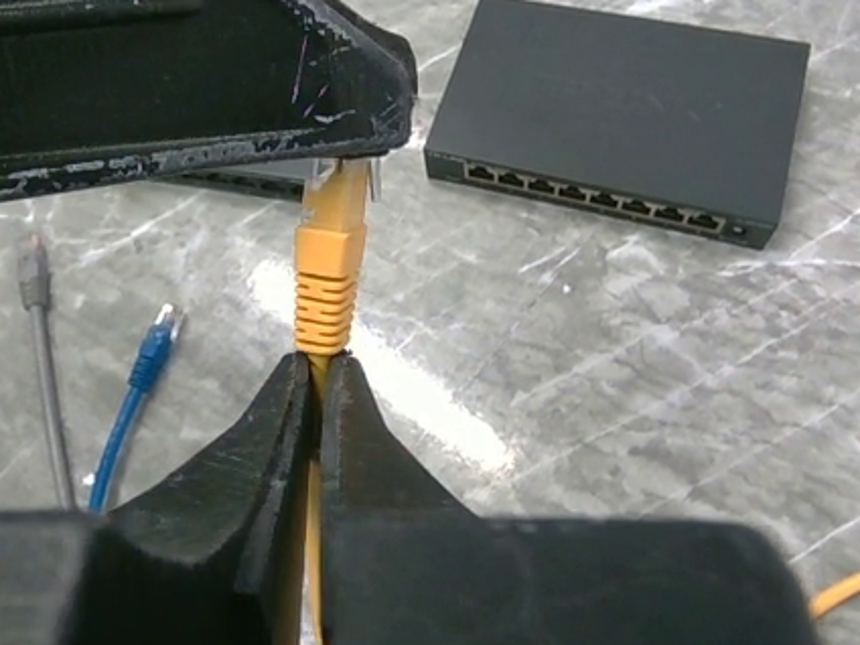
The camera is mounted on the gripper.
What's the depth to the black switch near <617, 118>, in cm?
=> 36.9 cm.
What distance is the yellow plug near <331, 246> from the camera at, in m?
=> 0.129 m.
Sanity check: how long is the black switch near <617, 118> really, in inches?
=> 6.2 in.
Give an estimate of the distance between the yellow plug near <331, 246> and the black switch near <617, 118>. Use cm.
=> 28.0 cm.
